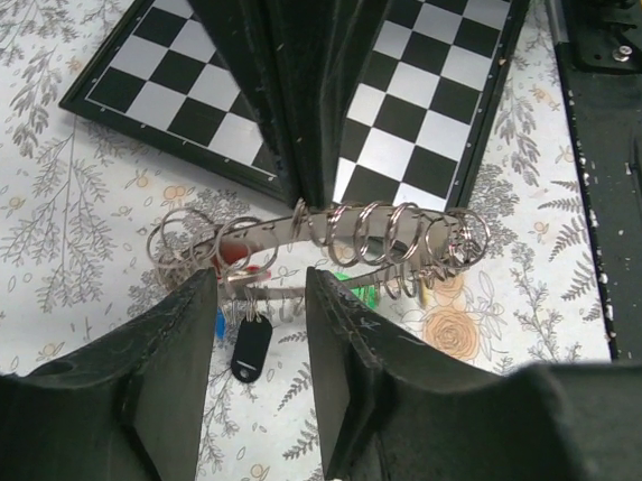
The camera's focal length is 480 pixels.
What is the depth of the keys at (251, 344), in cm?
31.8
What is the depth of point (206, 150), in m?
0.36
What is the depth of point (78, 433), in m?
0.05
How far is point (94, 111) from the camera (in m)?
0.37
